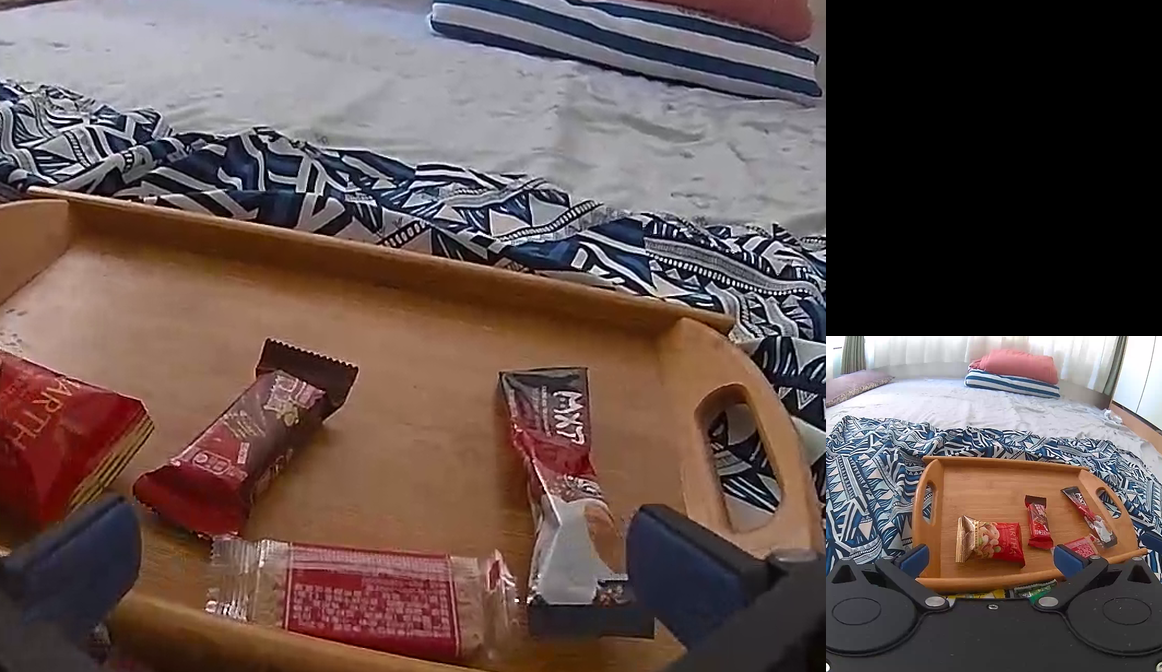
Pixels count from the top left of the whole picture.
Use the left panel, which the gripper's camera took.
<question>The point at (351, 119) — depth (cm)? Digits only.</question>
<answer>69.7</answer>
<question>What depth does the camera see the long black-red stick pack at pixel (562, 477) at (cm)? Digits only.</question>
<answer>25.1</answer>
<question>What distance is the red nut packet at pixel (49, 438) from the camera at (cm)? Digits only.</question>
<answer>21.6</answer>
